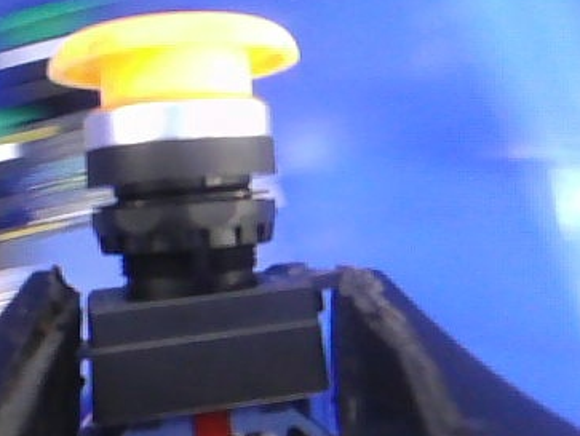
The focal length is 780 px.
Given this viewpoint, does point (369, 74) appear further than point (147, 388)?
Yes

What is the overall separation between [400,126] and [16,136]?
14.2 cm

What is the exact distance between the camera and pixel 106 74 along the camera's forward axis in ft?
0.339

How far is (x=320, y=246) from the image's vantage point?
0.287 metres

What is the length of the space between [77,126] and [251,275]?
0.649ft

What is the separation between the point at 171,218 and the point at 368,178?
20.4cm

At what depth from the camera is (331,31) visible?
0.978 feet

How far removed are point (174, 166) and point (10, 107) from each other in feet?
0.653

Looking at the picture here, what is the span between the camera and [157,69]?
0.100 meters

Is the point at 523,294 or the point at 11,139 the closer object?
the point at 11,139

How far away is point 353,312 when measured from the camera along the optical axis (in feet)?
0.333

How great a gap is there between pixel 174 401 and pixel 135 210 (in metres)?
0.024

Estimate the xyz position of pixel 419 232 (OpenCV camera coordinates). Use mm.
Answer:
(47, 5, 299)

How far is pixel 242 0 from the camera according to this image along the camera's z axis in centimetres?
30.3

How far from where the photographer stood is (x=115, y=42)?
0.319 ft

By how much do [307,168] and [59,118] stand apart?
0.094 m

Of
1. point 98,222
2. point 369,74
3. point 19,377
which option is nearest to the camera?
point 19,377

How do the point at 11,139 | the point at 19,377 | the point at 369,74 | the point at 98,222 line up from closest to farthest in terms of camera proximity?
the point at 19,377
the point at 98,222
the point at 11,139
the point at 369,74

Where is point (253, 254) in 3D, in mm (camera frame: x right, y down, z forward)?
(-5, 5, 106)

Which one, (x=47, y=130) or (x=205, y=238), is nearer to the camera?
(x=205, y=238)

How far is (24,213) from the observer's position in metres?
0.266

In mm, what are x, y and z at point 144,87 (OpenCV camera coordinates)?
(-19, -17, 101)

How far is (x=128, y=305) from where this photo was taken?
3.88 inches
